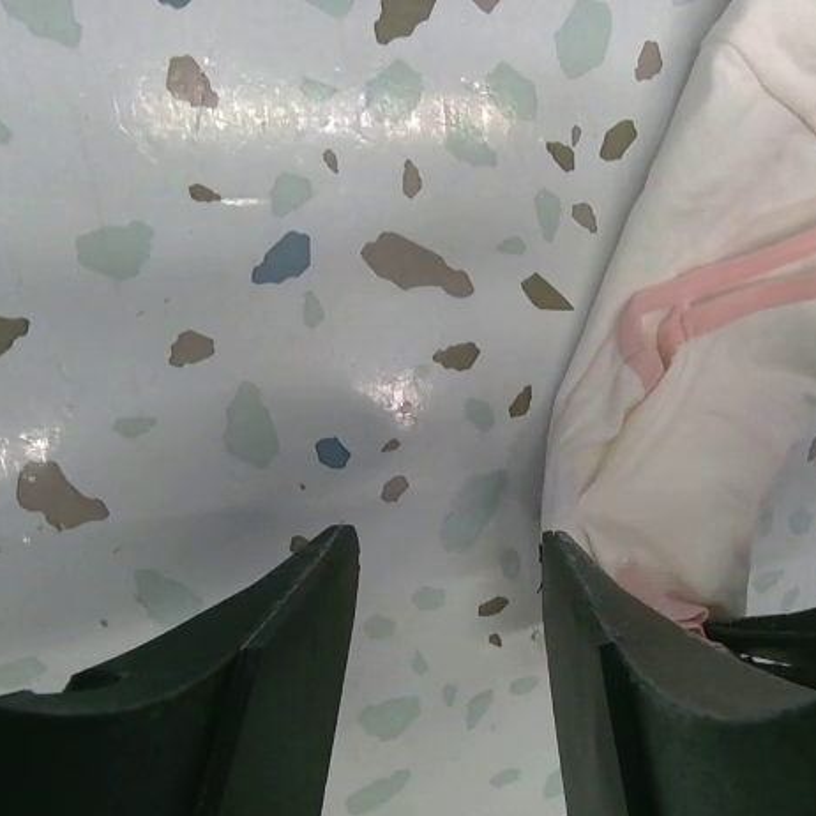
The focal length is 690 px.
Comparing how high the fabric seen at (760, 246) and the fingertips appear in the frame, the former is higher.
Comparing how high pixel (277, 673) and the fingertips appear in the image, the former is lower.
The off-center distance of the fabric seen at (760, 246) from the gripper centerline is 9.4 centimetres right.
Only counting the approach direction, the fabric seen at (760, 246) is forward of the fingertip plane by 10.4 centimetres.
